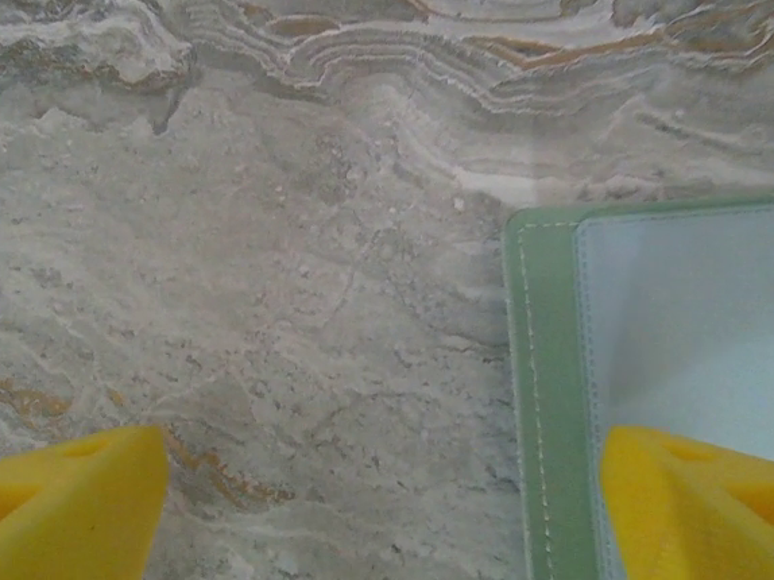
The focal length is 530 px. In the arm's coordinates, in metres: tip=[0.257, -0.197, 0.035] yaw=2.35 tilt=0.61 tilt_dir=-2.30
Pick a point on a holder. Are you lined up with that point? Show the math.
Holder: at (685, 324)
Spot straight below the gripper: (387, 436)
Error right in the image ≈ 0.061 m
Error up in the image ≈ 0.024 m
Image right, in the arm's axes = (cos(yaw), sin(yaw)) = (cos(2.35), sin(2.35)) = (-0.703, 0.711)
Image up, in the arm's axes = (-sin(yaw), cos(yaw)) = (-0.711, -0.703)
Move = error right × image right + error up × image up = 0.061 × (-0.703, 0.711) + 0.024 × (-0.711, -0.703) = (-0.060, 0.026) m
New position = tip + move = (0.257, -0.197) + (-0.060, 0.026) = (0.197, -0.171) m
Distance to move = √((-0.060)² + 0.026²) = 0.065 m
Lined up (within 0.02 m)? 0.065 ≥ 0.02, so no
